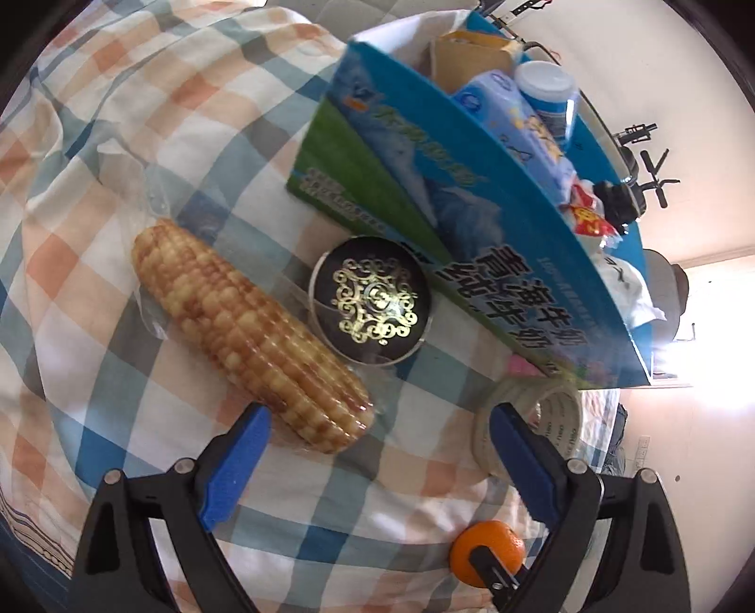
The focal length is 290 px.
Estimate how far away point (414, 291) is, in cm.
16.2
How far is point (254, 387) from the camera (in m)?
0.11
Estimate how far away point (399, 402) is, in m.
0.17
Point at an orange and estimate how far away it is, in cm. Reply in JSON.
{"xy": [489, 534], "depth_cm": 17.5}
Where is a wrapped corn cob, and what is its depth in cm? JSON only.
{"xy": [250, 340], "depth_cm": 10.9}
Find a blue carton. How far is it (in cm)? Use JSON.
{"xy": [472, 189], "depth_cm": 10.6}
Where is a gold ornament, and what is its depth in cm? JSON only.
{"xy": [373, 302], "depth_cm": 15.1}
